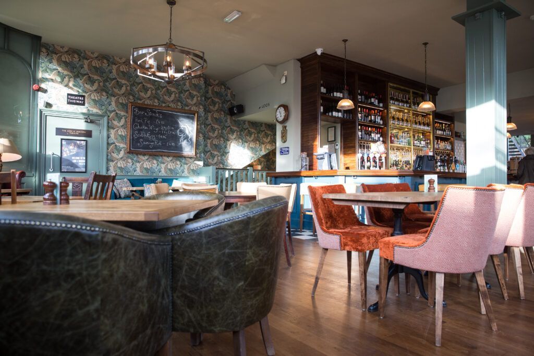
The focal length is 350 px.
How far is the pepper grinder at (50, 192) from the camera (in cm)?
158.8
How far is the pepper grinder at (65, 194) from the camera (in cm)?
167.1
